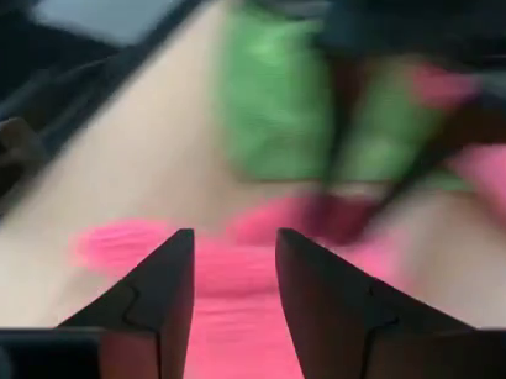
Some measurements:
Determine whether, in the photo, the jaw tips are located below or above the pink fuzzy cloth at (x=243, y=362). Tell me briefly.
In the photo, the jaw tips are above the pink fuzzy cloth at (x=243, y=362).
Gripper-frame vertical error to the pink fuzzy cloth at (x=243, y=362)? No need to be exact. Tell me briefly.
3 in down relative to the gripper axis.
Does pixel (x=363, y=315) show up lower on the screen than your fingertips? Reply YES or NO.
YES.
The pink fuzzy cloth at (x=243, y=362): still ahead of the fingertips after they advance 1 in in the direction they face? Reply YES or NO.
YES.
